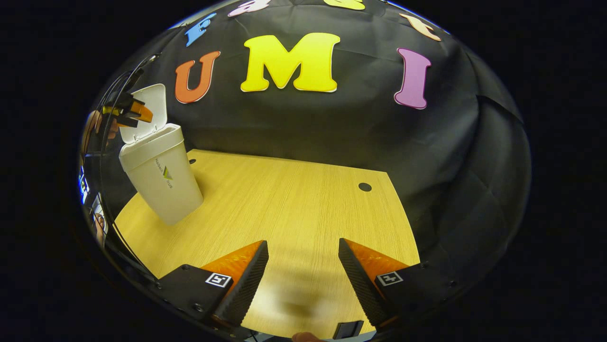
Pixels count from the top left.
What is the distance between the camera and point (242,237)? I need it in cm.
34cm
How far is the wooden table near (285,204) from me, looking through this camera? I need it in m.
0.45m
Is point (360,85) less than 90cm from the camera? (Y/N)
Y
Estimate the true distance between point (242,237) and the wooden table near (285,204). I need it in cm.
17cm
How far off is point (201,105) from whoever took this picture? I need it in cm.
51cm
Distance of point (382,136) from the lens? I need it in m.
0.50m
